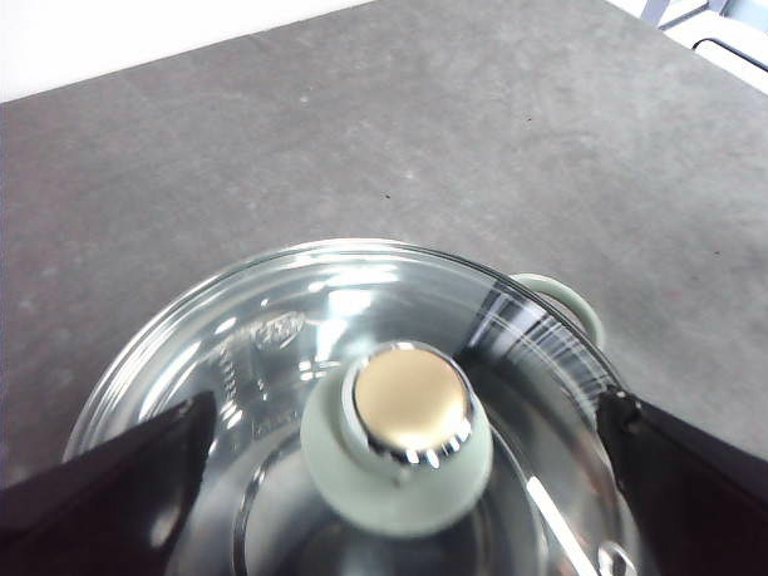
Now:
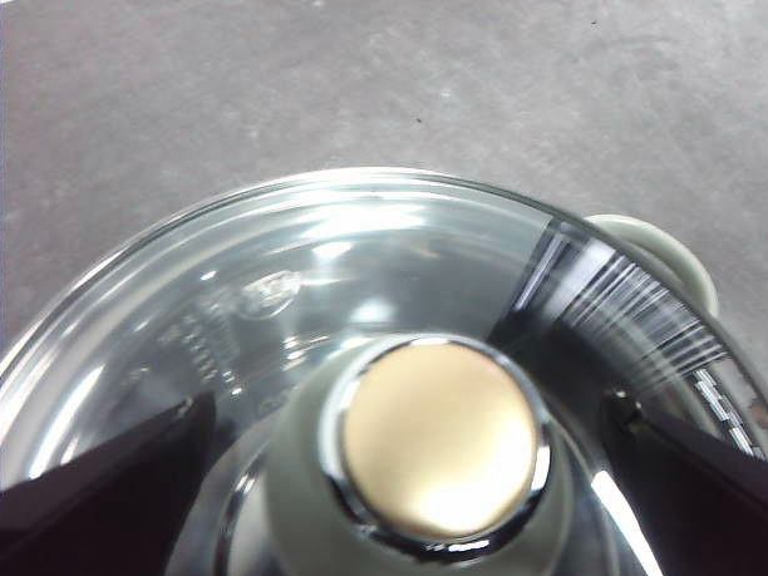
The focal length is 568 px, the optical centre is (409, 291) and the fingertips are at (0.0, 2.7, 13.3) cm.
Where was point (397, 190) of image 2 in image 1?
[377, 254]
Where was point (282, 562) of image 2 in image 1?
[315, 480]
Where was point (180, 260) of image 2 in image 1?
[217, 306]
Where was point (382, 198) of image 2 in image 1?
[366, 260]
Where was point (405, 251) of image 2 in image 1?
[383, 298]
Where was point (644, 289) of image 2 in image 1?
[551, 328]
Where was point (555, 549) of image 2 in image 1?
[480, 473]
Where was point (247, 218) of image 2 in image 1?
[268, 274]
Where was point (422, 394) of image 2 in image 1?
[402, 376]
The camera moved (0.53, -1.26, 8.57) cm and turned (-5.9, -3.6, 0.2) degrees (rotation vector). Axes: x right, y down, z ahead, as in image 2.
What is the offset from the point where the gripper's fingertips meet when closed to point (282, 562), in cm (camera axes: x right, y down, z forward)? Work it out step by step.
Same point in image 1: (315, 480)
Lens distortion: small
Without the rotation = (315, 480) rotated by (5.9, 3.6, -0.2) degrees = (354, 416)
Parallax in y = 416 - 562 = -146 px
Pixels from centre = 416 - 291 = 125 px
Depth = (focal length * move down - pixels from centre * move ahead) / parallax = (568 * (-1.26) - 125 * 8.57) / (-146) = (-715.68 - 1071.25) / (-146) = -1786.93 / (-146) = 12.2 cm
Right of the camera = (x - centre x) * depth / focal length = (282 - 409) * 12.2 / 568 = -2.7 cm
Down from the camera = (y - centre y) * depth / focal length = (562 - 291) * 12.2 / 568 = 5.8 cm
From the fingertips = (right, down, depth) - fingertips = (-2.7, 5.8, 12.2) - (0.0, 2.7, 13.3) = (-2.7, 3.1, -1.1) cm
If I closed now, would that point be between the fingertips? no
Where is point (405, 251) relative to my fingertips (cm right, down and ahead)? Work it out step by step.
Same point in image 1: (383, 298)
Lens distortion: small, but the shift is too small to rely on once the turn is undone
Estimated depth: about 23.0 cm
Right of the camera = (x - centre x) * depth / focal length = (405 - 409) * 23.0 / 568 = -0.2 cm
Down from the camera = (y - centre y) * depth / focal length = (251 - 291) * 23.0 / 568 = -1.6 cm
From the fingertips = (right, down, depth) - fingertips = (-0.2, -1.6, 23.0) - (0.0, 2.7, 13.3) = (-0.2, -4.3, 9.7) cm
If I closed now, would that point be between the fingertips? no
